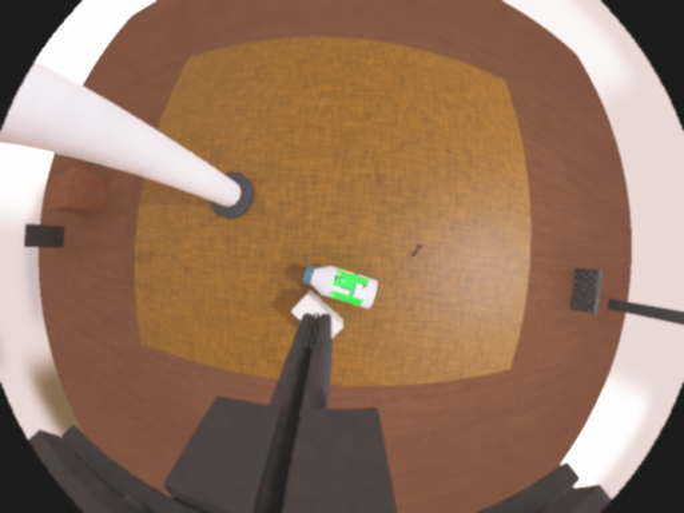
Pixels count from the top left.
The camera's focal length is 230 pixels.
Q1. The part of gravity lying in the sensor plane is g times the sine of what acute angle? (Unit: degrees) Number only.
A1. 2

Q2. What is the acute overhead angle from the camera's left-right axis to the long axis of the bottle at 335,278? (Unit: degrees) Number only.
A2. 18

